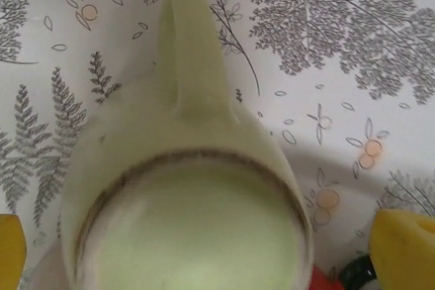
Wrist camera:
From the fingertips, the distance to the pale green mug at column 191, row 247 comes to 0.005 meters.
